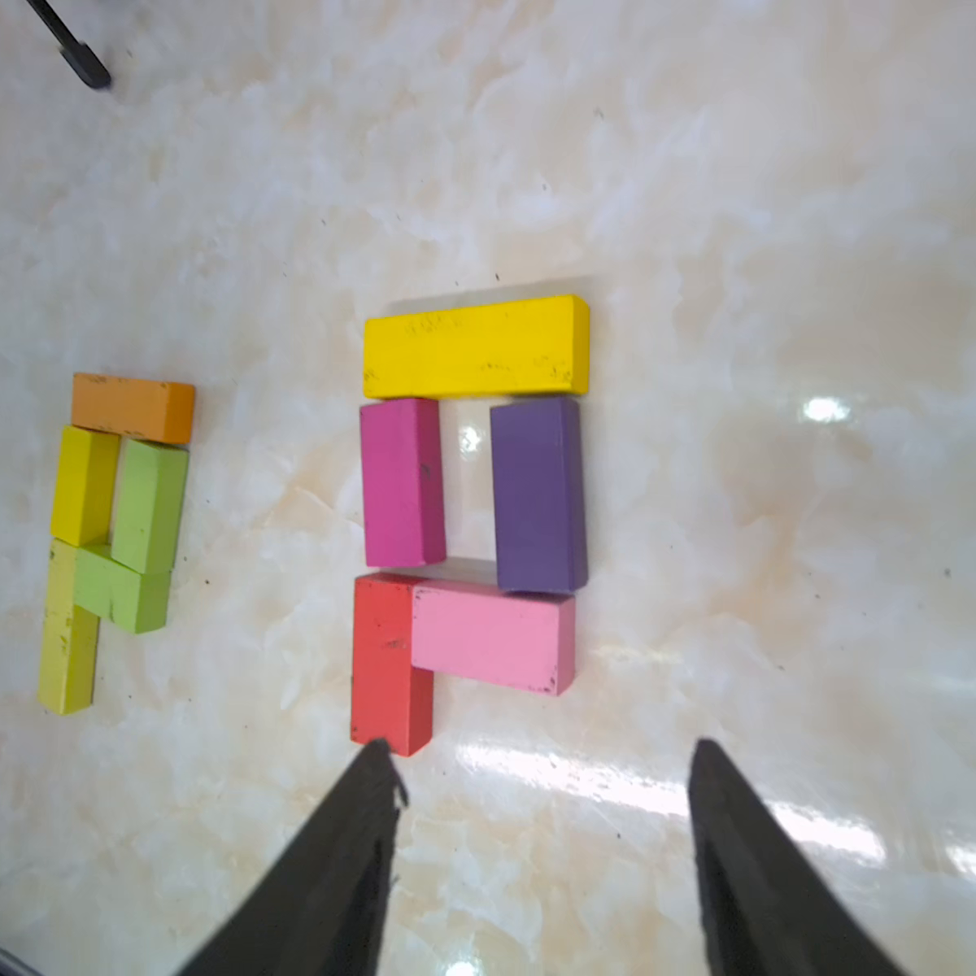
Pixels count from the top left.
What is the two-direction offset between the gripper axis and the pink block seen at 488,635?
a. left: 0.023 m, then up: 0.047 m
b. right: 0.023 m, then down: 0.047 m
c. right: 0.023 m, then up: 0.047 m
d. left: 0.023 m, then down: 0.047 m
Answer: d
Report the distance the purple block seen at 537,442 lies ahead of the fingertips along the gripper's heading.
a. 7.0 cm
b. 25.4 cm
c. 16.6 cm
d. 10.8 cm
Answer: d
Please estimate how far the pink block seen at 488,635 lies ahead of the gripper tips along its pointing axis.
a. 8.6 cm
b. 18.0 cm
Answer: a
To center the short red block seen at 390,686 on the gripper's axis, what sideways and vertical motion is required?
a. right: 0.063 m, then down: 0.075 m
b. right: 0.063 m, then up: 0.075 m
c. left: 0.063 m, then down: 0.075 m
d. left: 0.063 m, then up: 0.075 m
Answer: c
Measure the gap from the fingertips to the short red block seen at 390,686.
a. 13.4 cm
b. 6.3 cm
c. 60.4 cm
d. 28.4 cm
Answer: a
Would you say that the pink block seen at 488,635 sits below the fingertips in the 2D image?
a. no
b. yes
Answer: a
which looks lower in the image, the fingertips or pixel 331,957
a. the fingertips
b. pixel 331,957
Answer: b
